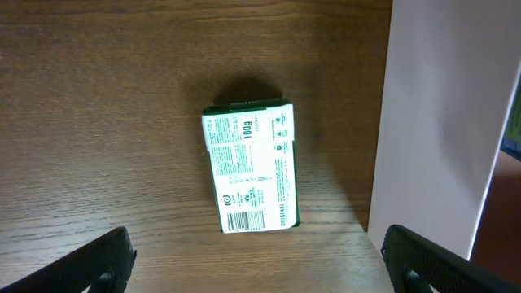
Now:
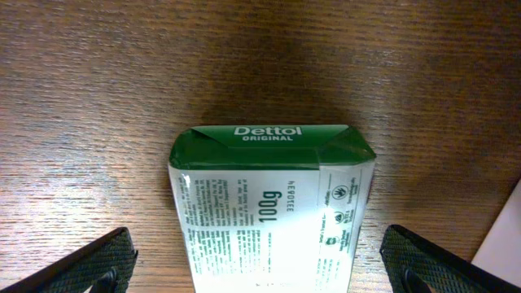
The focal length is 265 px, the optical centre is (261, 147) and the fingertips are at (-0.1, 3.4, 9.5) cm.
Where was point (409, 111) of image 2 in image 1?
[312, 89]
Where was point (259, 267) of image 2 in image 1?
[247, 168]
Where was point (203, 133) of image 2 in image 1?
[214, 106]
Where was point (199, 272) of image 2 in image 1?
[217, 174]
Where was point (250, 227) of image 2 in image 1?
[240, 143]
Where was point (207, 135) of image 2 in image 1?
[217, 105]
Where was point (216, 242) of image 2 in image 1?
[225, 153]
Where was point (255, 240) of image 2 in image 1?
[243, 150]
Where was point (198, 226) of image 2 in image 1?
[216, 144]
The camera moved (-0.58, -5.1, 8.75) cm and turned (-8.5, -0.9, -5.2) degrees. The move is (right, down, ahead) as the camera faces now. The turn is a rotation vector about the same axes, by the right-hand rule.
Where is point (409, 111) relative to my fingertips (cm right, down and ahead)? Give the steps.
Match in image 1: (312, 89)
Lens distortion: small
With the camera's turn undone = (312, 89) rotated by (8.5, 0.9, 5.2) degrees = (326, 51)
Shift in x = 326 − 409 = -83 px
Pixels from centre = 326 − 261 = 65 px
Depth = (focal length × move right − pixels from centre × move ahead) / shift = (265 × (-0.58) − 65 × 8.75) / (-83) = (-153.7 − 568.75) / (-83) = -722.45 / (-83) = 8.7 cm
Right of the camera = (x − centre x) × depth / focal length = (409 − 261) × 8.7 / 265 = 4.9 cm
Down from the camera = (y − centre y) × depth / focal length = (111 − 147) × 8.7 / 265 = -1.2 cm
From the fingertips = (right, down, depth) − fingertips = (4.9, -1.2, 8.7) − (-0.1, 3.4, 9.5) = (5.0, -4.6, -0.8) cm
Between the fingers? no
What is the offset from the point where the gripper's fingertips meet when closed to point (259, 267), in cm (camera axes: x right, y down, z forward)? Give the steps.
Match in image 1: (247, 168)
Lens distortion: small
With the camera's turn undone = (247, 168) rotated by (8.5, 0.9, 5.2) degrees = (251, 127)
Shift in y = 127 − 267 = -140 px
Pixels from centre = 127 − 147 = -20 px
Depth = (focal length × move down − pixels from centre × move ahead) / shift = (265 × (-5.1) − (-20) × 8.75) / (-140) = (-1351.5 − (-175)) / (-140) = -1176.5 / (-140) = 8.4 cm
Right of the camera = (x − centre x) × depth / focal length = (259 − 261) × 8.4 / 265 = -0.1 cm
Down from the camera = (y − centre y) × depth / focal length = (267 − 147) × 8.4 / 265 = 3.8 cm
From the fingertips = (right, down, depth) − fingertips = (-0.1, 3.8, 8.4) − (-0.1, 3.4, 9.5) = (0.0, 0.4, -1.1) cm
Between the fingers? yes
